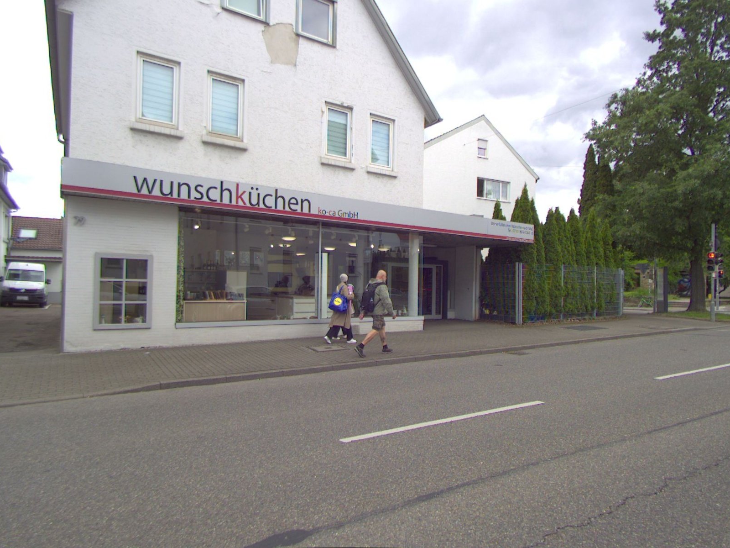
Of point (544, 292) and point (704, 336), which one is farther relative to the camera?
point (544, 292)

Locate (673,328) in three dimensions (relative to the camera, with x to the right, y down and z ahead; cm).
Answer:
(1064, 181, 1584)

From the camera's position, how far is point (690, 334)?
13.9m

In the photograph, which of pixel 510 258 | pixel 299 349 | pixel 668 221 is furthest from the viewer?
pixel 668 221

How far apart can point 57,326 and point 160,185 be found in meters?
3.27

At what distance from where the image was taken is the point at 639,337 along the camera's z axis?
1320 centimetres

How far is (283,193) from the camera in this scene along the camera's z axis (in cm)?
1061

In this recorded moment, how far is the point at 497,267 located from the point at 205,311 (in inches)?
436

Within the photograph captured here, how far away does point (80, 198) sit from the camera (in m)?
8.71

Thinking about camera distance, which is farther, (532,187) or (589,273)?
(532,187)

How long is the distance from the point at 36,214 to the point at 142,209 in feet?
107

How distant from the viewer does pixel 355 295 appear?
9.31 m

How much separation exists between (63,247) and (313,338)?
18.0 feet

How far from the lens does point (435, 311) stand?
18149 millimetres

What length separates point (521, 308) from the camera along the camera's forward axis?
16.4m

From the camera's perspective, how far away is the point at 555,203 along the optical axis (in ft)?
59.3

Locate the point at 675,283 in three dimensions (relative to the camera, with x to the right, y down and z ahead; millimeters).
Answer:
(35114, 1063, 51977)

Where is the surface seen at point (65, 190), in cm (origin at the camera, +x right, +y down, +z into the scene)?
(-580, -155, 855)

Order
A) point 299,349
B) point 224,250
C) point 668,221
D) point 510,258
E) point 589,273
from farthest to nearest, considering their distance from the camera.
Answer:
point 668,221 → point 589,273 → point 510,258 → point 224,250 → point 299,349

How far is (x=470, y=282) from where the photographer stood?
17.8 m

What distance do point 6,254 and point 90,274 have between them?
27440mm

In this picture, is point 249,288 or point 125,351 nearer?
point 125,351

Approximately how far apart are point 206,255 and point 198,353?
5641 mm
